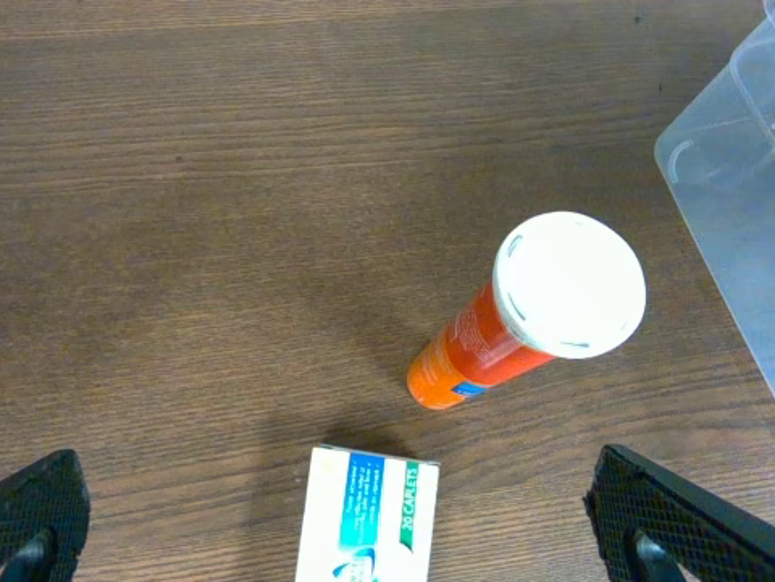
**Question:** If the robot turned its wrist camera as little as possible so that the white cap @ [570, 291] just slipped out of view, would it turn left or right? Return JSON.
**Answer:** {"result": "left"}

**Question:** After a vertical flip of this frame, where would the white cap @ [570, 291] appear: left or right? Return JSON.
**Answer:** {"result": "right"}

